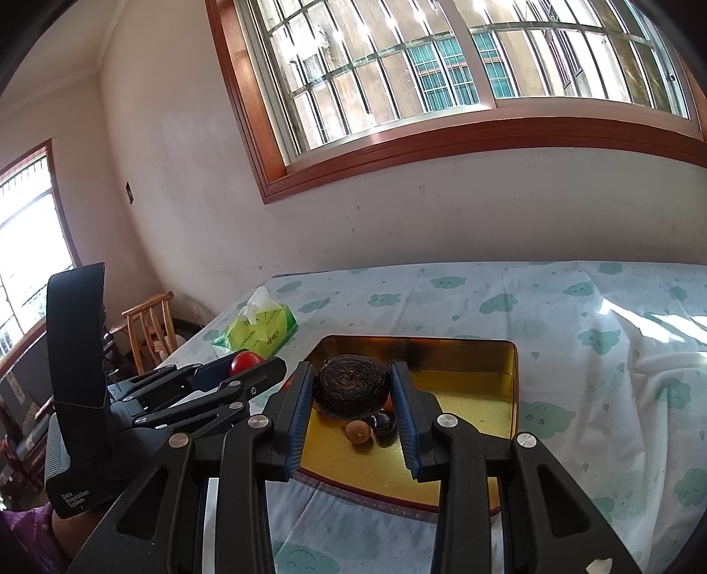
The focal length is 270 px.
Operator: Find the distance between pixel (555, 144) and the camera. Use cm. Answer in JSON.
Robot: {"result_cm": 37.1}
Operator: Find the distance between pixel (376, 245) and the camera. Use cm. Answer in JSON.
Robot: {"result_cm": 76.1}
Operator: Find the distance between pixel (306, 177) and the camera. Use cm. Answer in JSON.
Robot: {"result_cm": 74.9}
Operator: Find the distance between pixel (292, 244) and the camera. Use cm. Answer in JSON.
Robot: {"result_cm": 94.1}
